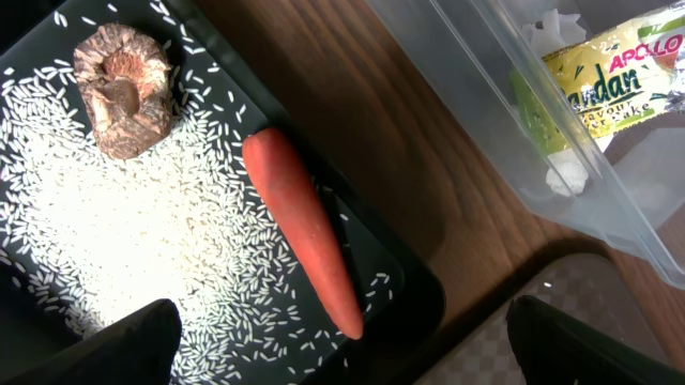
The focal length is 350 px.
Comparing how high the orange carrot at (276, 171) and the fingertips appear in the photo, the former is higher.
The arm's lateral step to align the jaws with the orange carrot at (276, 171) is 35 millimetres to the left.
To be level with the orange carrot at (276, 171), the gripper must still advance 97 millimetres.
